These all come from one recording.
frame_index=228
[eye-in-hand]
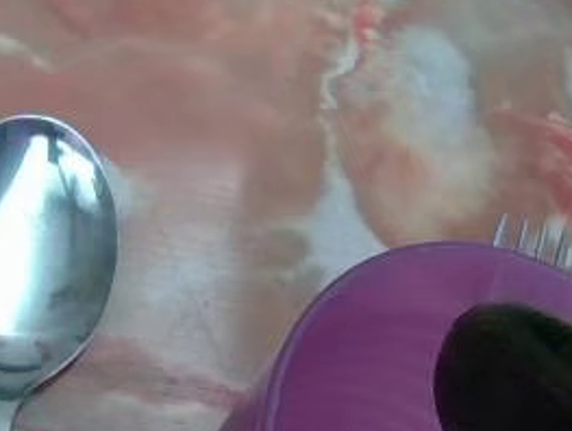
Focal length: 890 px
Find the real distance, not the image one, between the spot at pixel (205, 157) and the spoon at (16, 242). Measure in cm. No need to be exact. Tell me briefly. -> Roughly 7 centimeters.
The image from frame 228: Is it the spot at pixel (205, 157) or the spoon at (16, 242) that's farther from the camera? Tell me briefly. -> The spot at pixel (205, 157) is deeper.
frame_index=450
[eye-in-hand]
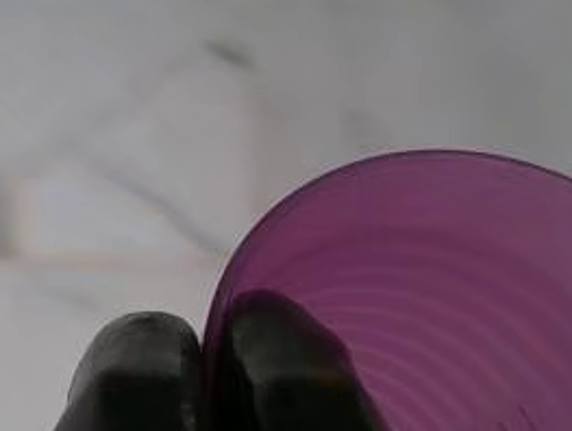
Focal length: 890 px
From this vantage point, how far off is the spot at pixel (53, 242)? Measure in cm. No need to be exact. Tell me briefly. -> About 72 centimeters from the camera.
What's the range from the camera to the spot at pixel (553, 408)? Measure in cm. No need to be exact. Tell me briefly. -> I'd say 13 centimeters.
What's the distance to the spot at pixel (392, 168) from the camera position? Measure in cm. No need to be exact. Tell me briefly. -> It's 13 centimeters away.
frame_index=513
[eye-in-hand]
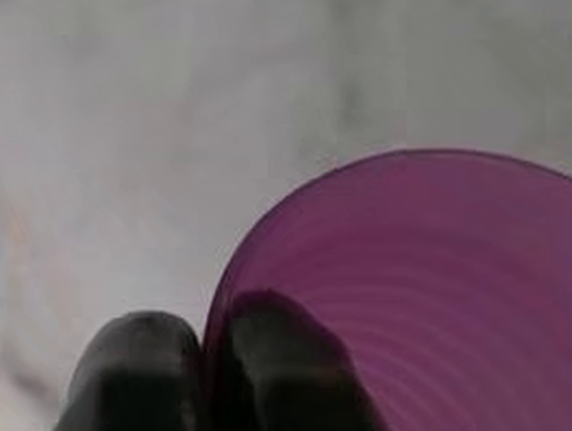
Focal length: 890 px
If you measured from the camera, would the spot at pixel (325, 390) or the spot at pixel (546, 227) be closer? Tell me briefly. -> It's the spot at pixel (325, 390).
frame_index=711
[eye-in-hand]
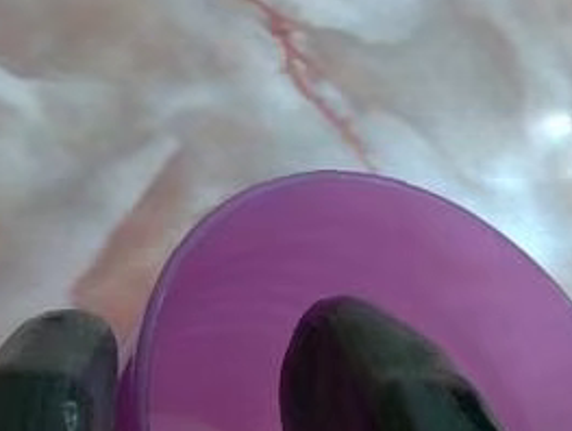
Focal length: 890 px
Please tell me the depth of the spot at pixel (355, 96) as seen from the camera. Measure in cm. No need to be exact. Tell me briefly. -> Depth: 26 centimeters.
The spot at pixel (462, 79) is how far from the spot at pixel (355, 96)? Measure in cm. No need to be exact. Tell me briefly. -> Best guess: 4 centimeters.
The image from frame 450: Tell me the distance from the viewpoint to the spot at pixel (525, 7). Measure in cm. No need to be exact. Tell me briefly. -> I'd say 84 centimeters.
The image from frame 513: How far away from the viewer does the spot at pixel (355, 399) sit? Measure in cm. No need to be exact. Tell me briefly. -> I'd estimate 7 centimeters.
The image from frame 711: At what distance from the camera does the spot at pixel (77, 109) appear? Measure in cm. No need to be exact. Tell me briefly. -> Approximately 22 centimeters.
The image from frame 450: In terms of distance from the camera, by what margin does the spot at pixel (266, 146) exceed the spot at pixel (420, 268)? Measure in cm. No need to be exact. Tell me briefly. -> 62 centimeters more distance.
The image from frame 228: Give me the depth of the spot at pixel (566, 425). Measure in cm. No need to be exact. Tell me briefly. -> Close to 8 centimeters.
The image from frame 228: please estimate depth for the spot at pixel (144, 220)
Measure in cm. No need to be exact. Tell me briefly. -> Somewhere near 21 centimeters.
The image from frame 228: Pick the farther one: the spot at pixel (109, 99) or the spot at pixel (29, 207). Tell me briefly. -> the spot at pixel (109, 99)
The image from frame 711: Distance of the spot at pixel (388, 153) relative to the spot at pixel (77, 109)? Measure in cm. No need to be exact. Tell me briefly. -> It comes to 8 centimeters.
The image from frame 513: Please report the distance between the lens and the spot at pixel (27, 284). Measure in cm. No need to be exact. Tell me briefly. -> About 67 centimeters.
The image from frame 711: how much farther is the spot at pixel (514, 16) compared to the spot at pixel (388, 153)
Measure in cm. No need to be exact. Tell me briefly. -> The spot at pixel (514, 16) is farther by 5 centimeters.
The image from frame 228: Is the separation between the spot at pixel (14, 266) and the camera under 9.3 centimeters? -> No.
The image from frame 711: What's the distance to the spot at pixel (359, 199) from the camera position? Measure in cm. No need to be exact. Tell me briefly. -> 14 centimeters, roughly.
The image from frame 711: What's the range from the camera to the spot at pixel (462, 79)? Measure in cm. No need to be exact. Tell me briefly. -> 28 centimeters.
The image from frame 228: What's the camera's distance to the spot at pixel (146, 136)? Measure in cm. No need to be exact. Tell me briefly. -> Approximately 22 centimeters.
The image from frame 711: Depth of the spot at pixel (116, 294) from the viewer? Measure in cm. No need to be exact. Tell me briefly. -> It's roughly 20 centimeters from the lens.
